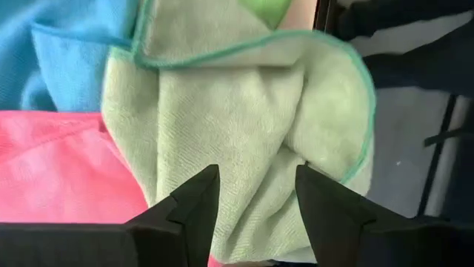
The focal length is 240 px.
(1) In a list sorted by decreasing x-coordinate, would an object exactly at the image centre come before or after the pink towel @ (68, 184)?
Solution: Before
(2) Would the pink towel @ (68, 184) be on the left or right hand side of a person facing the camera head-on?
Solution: Right
